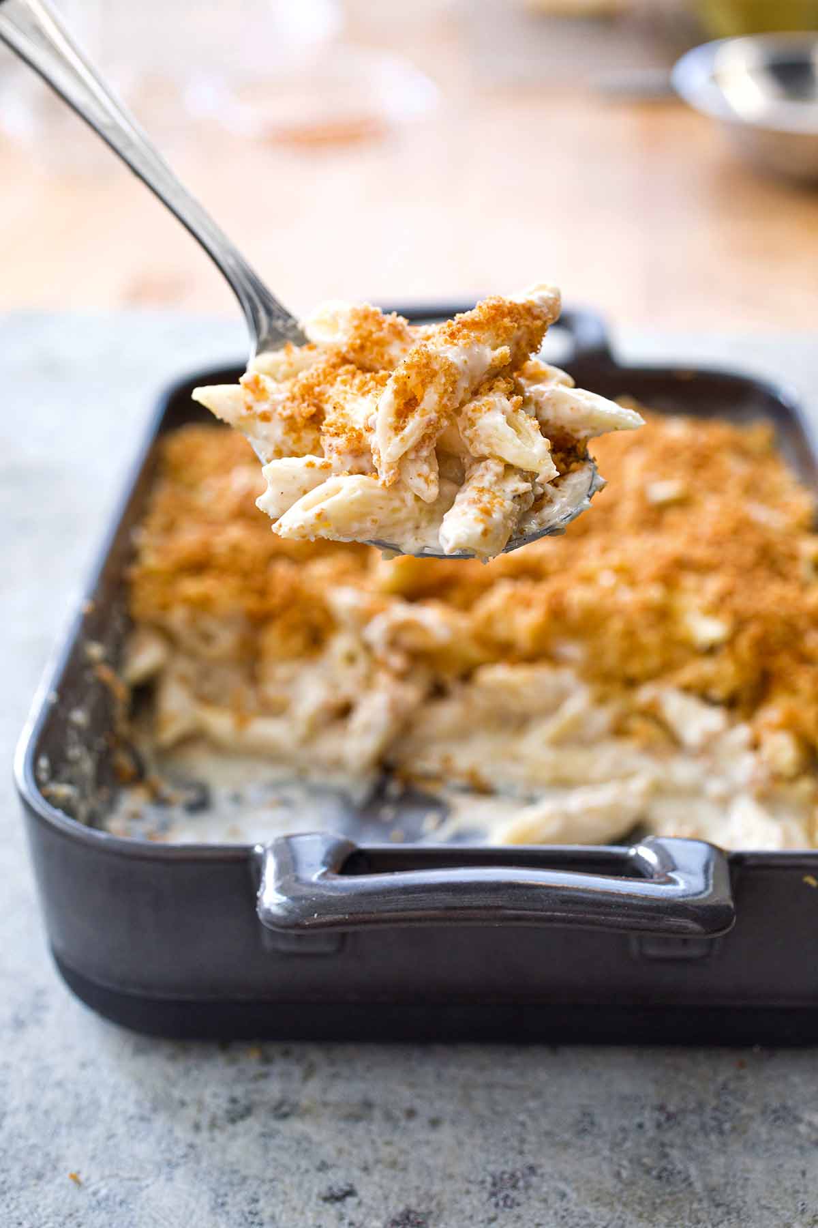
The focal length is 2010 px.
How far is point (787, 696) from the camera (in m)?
0.622
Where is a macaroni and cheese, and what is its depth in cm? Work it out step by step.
Position in the image: (418, 429)
Edges: (194, 396), (635, 425)
Size in pixels = √((635 - 194)² + (425 - 396)²) = 442 px
Physical size ≈ 11.2 cm
Depth = focal length · physical size / size in pixels = 2010 · 11.2 / 442 = 50.9 cm
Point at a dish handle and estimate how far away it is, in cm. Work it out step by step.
Position in the image: (495, 884)
Edges: (260, 884), (727, 888)
Size in pixels = √((727 - 260)² + (888 - 884)²) = 467 px
Physical size ≈ 11.4 cm
Depth = focal length · physical size / size in pixels = 2010 · 11.4 / 467 = 49.1 cm
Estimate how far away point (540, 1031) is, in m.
0.550
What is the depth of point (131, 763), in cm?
63.8
